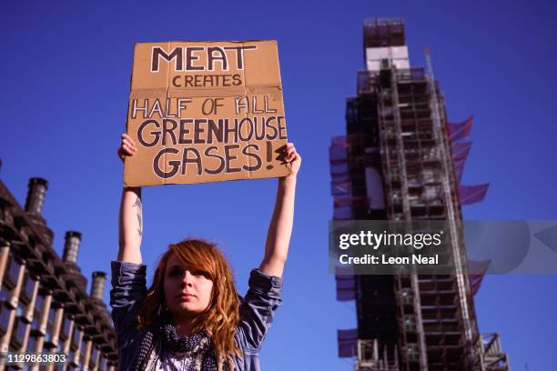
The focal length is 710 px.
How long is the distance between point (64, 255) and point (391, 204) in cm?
2888

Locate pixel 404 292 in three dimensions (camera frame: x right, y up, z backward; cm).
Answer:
(834, -707, -4694)

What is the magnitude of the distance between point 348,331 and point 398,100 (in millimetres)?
18297

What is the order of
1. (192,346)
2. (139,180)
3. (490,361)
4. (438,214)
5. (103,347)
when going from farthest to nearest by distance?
(103,347), (438,214), (490,361), (139,180), (192,346)

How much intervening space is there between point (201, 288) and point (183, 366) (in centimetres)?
36

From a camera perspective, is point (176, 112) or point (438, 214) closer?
point (176, 112)

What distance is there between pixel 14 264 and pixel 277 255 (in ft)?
143

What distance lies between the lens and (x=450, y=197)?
50.0m

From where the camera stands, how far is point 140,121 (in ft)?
13.5

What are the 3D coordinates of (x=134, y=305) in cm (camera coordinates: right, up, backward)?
(-66, -55, -326)

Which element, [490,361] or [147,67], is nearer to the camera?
[147,67]

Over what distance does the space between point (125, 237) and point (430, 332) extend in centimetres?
4416

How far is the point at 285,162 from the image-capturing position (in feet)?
12.5

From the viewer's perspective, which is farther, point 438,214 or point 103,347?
point 103,347

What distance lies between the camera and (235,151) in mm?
3936

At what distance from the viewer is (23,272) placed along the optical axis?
1770 inches

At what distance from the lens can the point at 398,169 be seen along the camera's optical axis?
52.1 metres

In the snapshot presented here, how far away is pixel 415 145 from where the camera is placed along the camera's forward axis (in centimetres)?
5309

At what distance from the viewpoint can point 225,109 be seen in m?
4.18

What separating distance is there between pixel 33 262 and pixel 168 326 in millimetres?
45480

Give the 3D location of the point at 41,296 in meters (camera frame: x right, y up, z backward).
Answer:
(-16.28, -7.65, -48.72)

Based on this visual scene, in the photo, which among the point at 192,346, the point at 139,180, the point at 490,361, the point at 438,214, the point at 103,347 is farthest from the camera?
the point at 103,347

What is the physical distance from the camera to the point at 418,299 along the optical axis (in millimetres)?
46281
